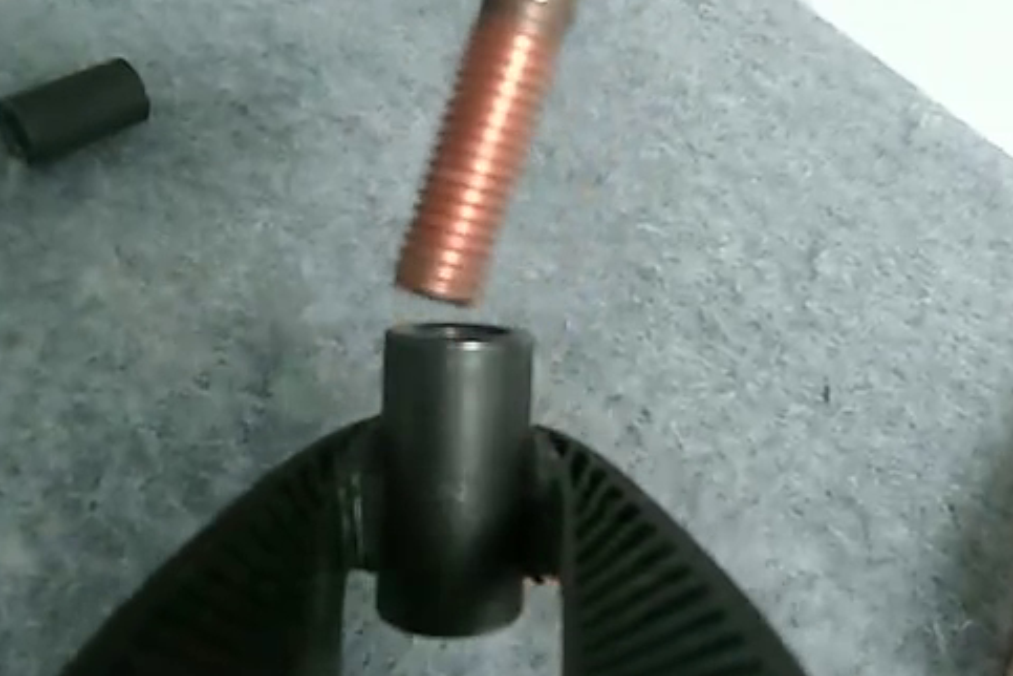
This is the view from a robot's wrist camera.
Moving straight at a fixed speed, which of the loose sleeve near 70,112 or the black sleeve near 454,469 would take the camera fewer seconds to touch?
The black sleeve.
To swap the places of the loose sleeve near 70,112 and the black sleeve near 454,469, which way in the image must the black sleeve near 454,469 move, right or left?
Left.
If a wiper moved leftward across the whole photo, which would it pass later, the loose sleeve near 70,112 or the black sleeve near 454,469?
The loose sleeve.
